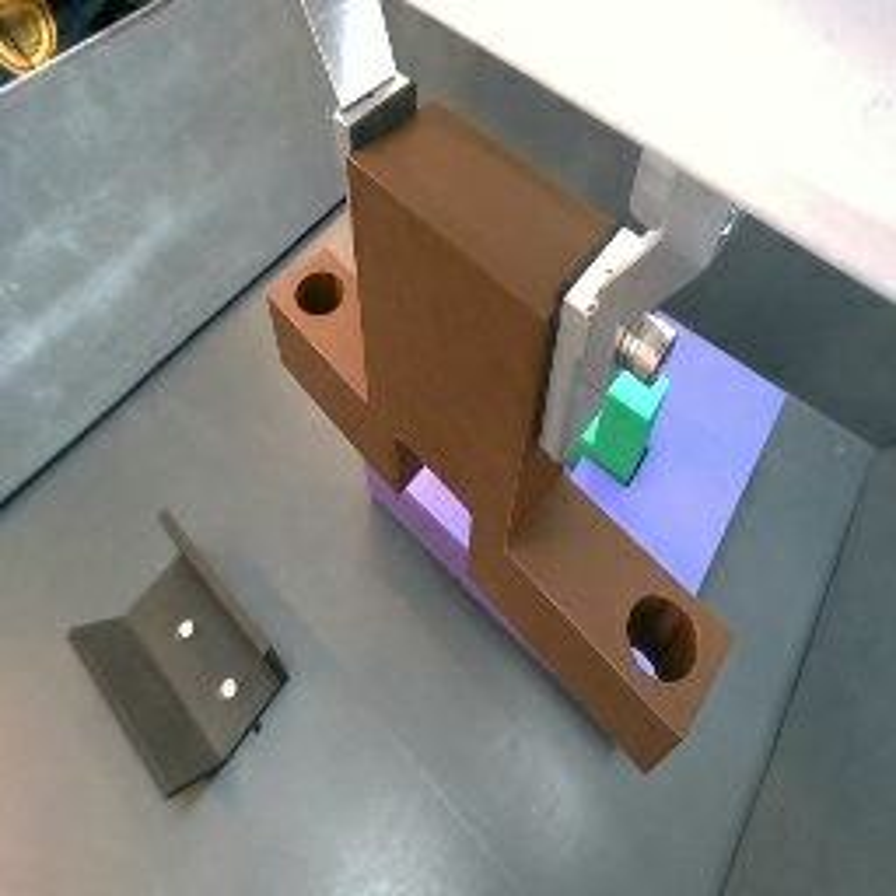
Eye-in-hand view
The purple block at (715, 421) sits 40.0 cm from the camera.
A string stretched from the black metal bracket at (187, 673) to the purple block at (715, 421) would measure 40.3 cm.
